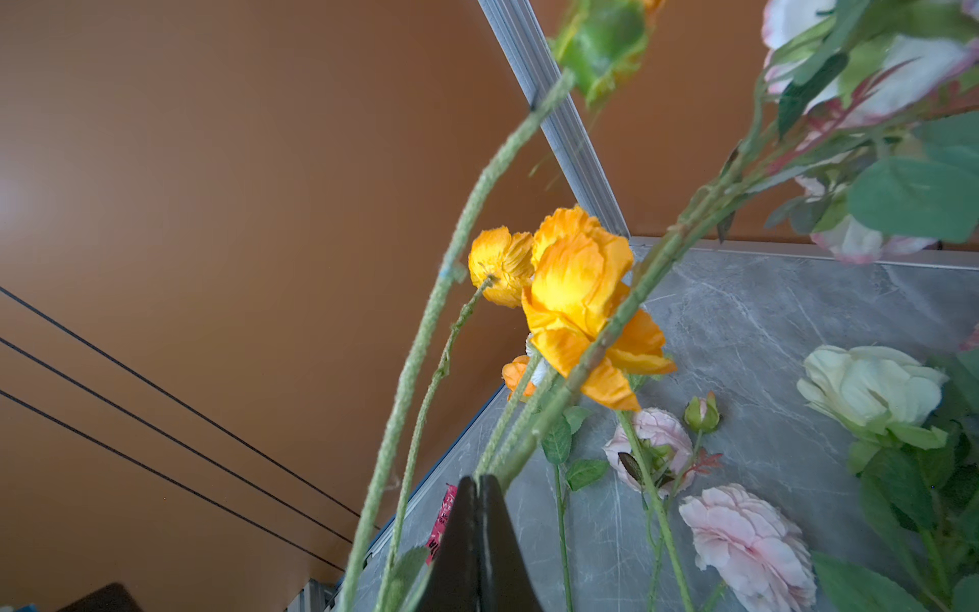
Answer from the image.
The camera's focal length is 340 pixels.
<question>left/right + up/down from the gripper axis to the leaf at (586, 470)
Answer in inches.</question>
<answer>4.5 inches to the right and 8.6 inches down</answer>
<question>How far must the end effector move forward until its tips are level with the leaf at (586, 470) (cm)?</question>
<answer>17.5 centimeters</answer>
